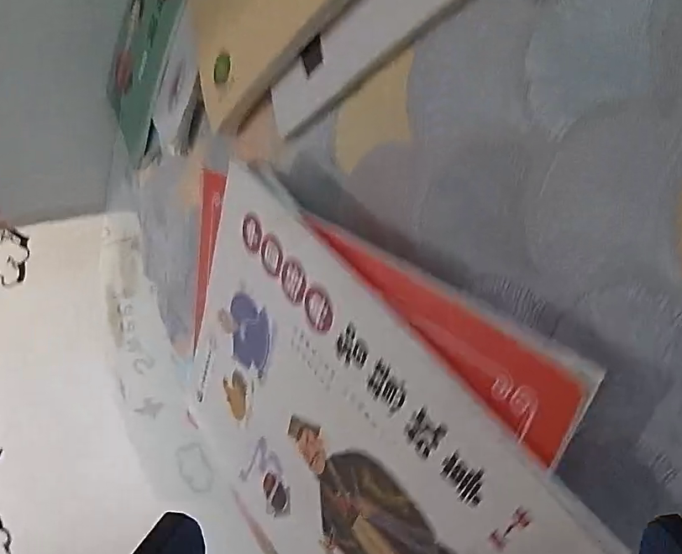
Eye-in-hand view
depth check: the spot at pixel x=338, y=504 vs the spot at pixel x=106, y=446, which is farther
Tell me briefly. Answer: The spot at pixel x=106, y=446 lies farther out.
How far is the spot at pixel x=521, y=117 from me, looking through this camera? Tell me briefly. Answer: 16.3 centimetres or so.
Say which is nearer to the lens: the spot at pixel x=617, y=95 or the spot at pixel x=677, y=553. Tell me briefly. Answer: The spot at pixel x=677, y=553.
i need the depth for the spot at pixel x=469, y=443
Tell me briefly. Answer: About 16.9 centimetres from the camera.
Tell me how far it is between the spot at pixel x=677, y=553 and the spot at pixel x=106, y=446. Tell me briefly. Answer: Looks like 163.8 centimetres.
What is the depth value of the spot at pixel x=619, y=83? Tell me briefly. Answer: Depth: 13.4 centimetres.
